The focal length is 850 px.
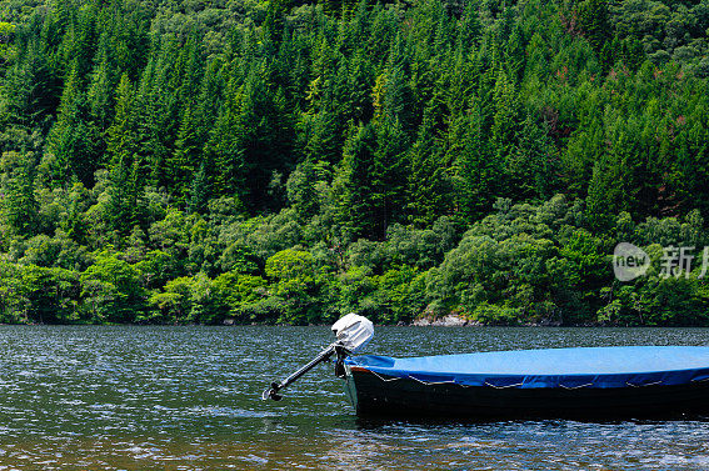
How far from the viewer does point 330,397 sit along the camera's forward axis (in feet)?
99.7

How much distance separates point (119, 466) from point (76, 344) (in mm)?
50336

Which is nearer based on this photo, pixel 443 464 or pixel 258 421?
pixel 443 464

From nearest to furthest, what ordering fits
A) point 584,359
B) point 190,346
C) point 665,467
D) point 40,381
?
1. point 665,467
2. point 584,359
3. point 40,381
4. point 190,346

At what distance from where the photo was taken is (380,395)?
24111 millimetres

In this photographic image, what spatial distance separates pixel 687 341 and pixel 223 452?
5394cm

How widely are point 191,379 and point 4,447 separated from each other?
57.2 ft

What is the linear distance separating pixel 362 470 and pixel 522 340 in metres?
49.8

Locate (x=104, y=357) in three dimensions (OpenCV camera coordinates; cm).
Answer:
(-1493, 735, 5107)

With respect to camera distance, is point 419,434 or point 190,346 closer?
point 419,434

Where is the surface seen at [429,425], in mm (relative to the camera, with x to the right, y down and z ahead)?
(2124, 5386, 23747)

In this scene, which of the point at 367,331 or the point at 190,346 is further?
the point at 190,346

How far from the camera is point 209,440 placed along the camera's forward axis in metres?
21.0

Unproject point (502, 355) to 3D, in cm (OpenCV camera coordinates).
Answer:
(518, 422, 2941)

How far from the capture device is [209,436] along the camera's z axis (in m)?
21.6

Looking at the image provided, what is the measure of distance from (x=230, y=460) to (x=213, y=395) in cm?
1298

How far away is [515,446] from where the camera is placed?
66.0ft

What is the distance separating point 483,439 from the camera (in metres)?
21.3

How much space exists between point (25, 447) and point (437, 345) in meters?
41.9

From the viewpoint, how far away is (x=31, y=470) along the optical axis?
56.6 feet

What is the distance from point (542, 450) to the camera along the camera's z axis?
19500 millimetres

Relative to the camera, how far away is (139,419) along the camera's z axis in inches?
985

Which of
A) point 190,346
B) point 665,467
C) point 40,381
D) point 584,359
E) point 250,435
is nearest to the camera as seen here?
point 665,467
